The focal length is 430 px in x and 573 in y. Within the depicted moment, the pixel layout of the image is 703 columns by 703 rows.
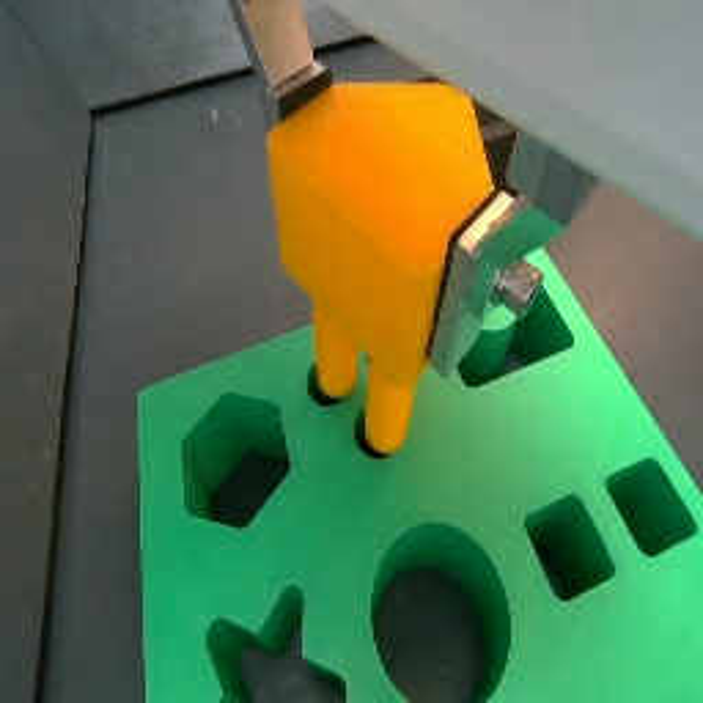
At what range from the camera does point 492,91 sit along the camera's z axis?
0.074m

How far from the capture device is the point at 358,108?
0.462ft

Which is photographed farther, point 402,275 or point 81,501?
point 81,501

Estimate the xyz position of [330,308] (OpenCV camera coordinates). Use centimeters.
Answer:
(-0.4, -1.2, 15.3)

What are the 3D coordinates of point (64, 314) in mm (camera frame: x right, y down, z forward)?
(-196, -21, 299)

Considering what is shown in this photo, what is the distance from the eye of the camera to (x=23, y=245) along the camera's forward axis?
11.42 inches

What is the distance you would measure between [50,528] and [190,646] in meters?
0.126

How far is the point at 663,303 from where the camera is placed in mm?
285

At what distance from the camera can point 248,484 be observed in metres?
0.240

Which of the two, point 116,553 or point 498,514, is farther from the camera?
point 116,553

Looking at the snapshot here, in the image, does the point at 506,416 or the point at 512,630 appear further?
the point at 506,416

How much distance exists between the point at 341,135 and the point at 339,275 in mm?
33

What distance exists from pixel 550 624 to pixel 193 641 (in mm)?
136

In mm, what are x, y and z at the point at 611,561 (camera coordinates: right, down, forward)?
(106, 62, 169)

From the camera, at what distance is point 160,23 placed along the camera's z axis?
0.456 m

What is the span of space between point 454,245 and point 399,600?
145mm

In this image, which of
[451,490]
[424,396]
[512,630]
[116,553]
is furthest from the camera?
[116,553]

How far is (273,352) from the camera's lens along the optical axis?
0.222 metres

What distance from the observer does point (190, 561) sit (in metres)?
0.178

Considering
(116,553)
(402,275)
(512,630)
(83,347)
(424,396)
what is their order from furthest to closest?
(83,347) > (116,553) > (424,396) > (512,630) > (402,275)

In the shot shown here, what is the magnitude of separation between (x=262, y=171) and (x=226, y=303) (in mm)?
112

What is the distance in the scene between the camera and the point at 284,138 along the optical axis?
13.3 centimetres

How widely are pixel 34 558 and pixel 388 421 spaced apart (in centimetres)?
19.3
